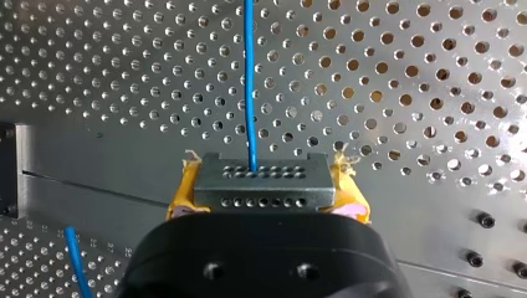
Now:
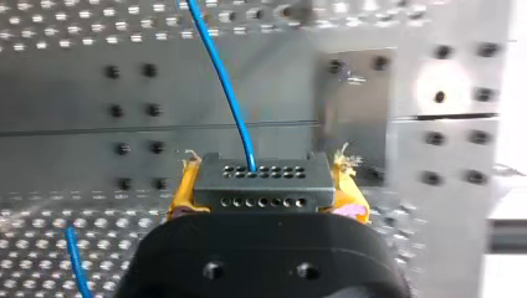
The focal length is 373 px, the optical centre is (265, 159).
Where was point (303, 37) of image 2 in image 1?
out of view
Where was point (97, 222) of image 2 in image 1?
out of view
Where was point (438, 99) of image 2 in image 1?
out of view
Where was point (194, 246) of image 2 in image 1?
on the gripper
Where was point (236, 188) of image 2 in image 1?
moved
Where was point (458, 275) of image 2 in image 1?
out of view
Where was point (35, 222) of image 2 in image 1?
out of view
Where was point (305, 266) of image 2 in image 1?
on the gripper
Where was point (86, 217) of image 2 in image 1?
out of view
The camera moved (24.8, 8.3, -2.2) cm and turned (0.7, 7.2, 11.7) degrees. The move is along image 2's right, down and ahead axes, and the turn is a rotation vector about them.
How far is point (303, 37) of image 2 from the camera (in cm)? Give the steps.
Match in image 1: out of view, so can't triangulate
Estimated depth ≈ 27.5 cm
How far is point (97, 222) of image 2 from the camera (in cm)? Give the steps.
Match in image 1: out of view, so can't triangulate
Estimated depth ≈ 32.6 cm
